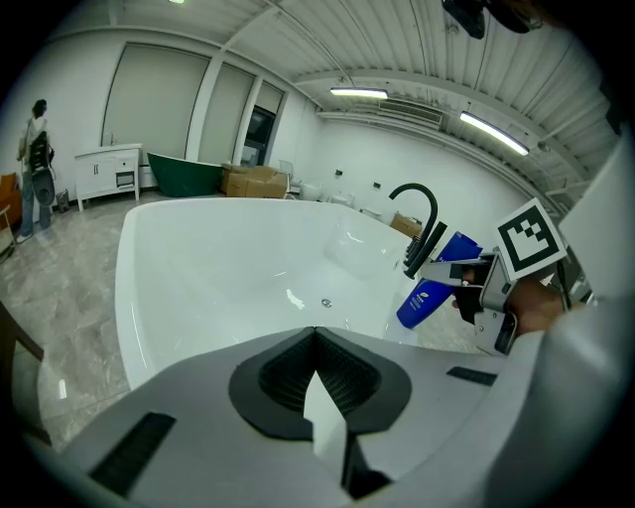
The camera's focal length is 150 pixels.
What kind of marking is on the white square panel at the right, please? A black-and-white blocky marker pattern
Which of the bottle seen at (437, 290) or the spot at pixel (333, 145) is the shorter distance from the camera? the bottle seen at (437, 290)
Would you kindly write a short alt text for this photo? A wide-angle view past a gripper shows a white bathtub with a black faucet in a bright room.
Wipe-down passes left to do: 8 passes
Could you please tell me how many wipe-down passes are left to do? There are 8 wipe-down passes left to do.
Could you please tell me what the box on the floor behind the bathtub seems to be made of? It seems to be made of brown cardboard.
